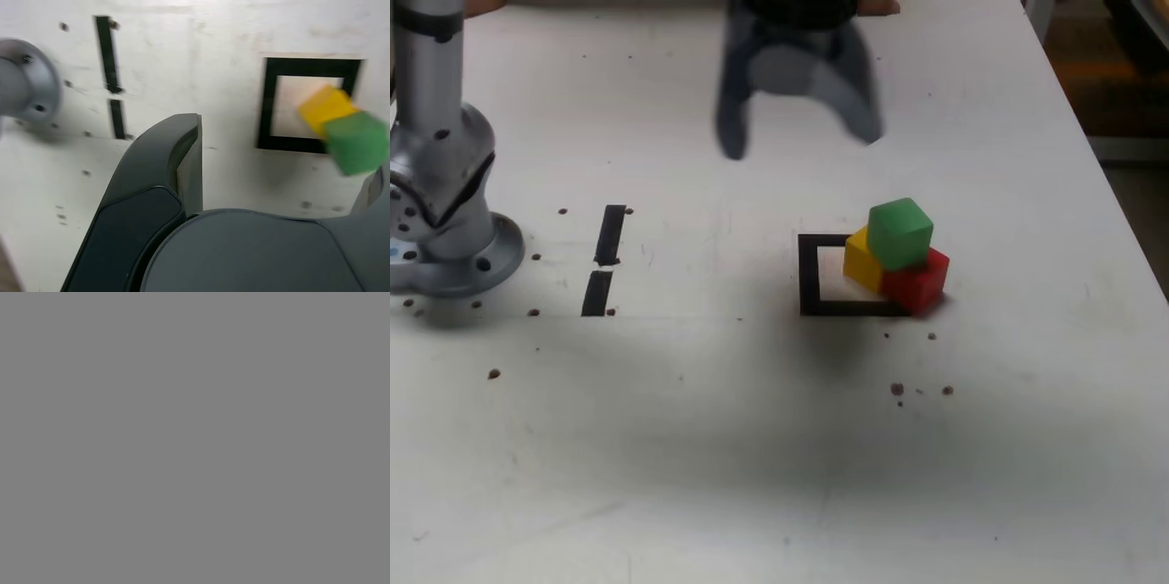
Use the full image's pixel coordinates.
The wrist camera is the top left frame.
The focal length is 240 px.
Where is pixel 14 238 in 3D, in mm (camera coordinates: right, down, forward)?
(-356, 183, 468)

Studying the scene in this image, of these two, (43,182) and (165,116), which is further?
(43,182)

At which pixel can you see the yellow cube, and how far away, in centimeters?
(324,108), 24.0 centimeters

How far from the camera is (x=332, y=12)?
0.728 ft

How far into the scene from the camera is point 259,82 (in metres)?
0.26

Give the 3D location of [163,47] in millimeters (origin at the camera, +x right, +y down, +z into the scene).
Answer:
(-33, -111, 267)

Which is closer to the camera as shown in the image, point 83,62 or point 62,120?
point 83,62

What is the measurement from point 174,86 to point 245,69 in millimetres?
84

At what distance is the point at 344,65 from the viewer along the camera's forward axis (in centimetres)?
23.8

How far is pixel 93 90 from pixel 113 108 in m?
0.03

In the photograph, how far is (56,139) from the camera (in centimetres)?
35.0

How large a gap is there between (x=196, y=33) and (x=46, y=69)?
19.3 centimetres

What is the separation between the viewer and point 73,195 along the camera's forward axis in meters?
0.39

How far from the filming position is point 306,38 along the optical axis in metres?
0.23

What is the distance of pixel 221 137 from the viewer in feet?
0.97

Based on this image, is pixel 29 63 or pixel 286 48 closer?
pixel 286 48

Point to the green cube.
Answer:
[356, 141]

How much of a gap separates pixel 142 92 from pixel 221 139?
0.11 meters

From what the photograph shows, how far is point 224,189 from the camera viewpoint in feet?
1.07
